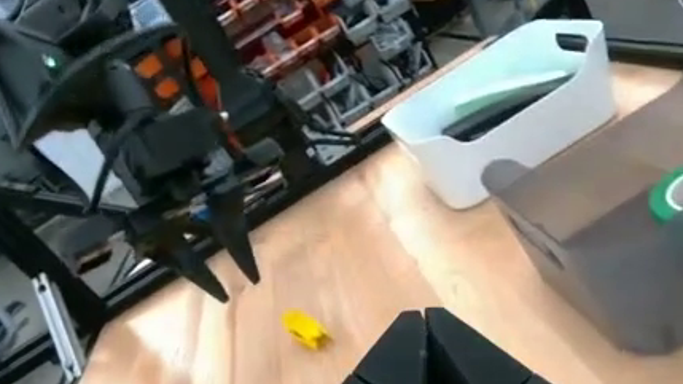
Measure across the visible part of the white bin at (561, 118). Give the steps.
Real span ≈ 18.8 cm
Edge pixels: (419, 165), (606, 47)
Apparent span = √((606 − 419)² + (165 − 47)²) = 221 px
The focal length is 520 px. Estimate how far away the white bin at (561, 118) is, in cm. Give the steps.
Distance from the camera = focal length × real span / apparent span = 520 × 18.8 / 221 = 44.2 cm
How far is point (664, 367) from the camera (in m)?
0.26
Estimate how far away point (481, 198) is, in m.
0.46
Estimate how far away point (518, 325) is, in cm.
32.9
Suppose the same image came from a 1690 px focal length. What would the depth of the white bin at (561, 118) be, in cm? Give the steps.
Distance from the camera = focal length × real span / apparent span = 1690 × 18.8 / 221 = 143.8 cm
